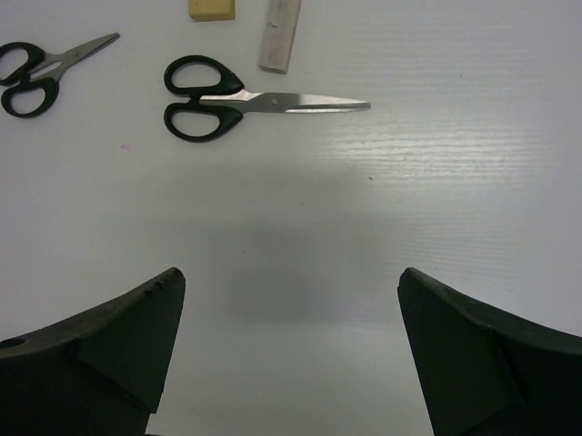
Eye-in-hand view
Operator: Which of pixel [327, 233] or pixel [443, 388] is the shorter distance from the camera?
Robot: pixel [443, 388]
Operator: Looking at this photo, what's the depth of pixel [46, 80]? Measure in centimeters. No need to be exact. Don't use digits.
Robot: twenty-nine centimetres
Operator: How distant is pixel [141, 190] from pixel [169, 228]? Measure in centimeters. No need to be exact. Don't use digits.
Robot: four centimetres
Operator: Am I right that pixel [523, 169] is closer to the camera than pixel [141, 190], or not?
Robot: yes
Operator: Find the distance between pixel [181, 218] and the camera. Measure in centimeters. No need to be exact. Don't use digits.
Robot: twenty-nine centimetres
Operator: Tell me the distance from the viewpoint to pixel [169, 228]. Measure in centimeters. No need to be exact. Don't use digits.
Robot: thirty centimetres
